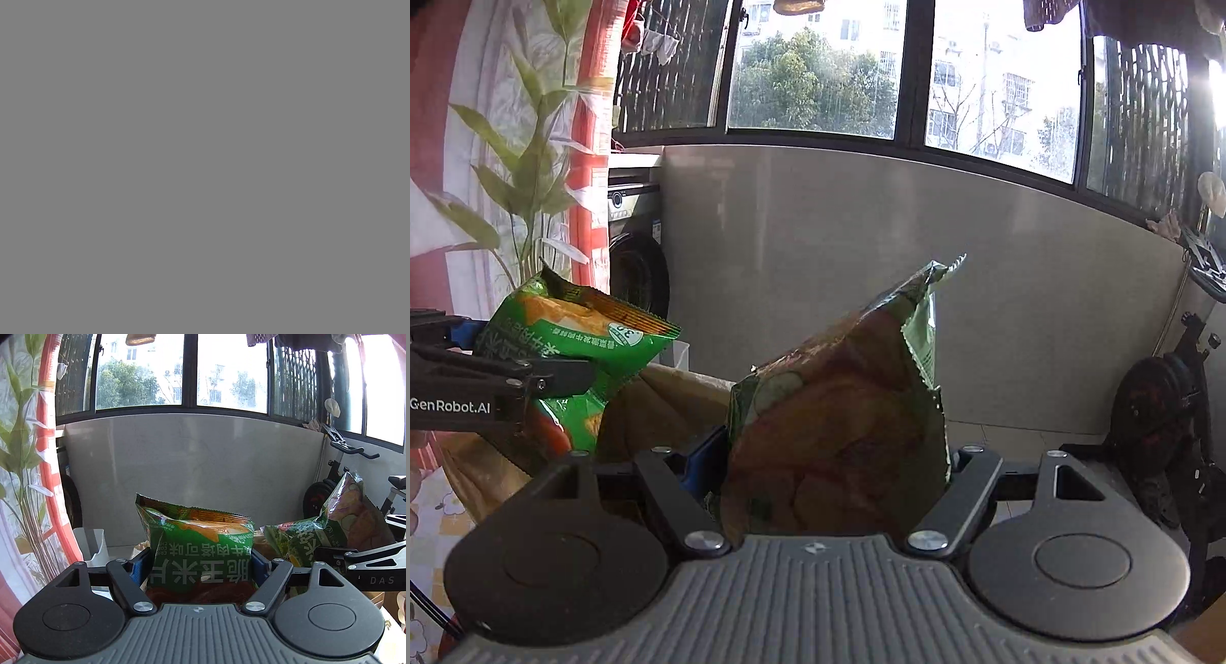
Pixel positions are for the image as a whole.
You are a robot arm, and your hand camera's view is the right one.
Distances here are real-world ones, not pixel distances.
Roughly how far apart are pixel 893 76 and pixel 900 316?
1.473m

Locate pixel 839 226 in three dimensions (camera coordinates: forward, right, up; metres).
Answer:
(1.280, 0.087, 0.383)

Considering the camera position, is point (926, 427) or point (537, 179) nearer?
point (926, 427)

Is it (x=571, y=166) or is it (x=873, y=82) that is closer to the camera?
(x=571, y=166)

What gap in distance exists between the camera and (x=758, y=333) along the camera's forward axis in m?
1.475

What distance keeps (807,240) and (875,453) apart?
1.270 metres

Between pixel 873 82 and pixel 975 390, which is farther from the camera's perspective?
pixel 975 390

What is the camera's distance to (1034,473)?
0.260ft

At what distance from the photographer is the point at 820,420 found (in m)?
0.105

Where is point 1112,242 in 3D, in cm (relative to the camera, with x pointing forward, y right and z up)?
(111.7, 116.1, 36.9)

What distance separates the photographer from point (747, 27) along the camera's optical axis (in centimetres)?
113.7

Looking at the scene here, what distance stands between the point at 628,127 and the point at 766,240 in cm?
90.3

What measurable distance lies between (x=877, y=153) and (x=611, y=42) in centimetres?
98.1

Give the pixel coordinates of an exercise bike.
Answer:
(1170, 404)

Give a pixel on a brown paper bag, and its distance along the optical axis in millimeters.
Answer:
(665, 404), 305 millimeters

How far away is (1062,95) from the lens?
3.477 feet

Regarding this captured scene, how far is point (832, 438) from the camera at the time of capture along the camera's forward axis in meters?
0.103

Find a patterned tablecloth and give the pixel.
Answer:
(431, 517)

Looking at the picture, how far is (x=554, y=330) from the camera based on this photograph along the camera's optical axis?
0.166 meters

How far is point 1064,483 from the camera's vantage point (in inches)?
2.89
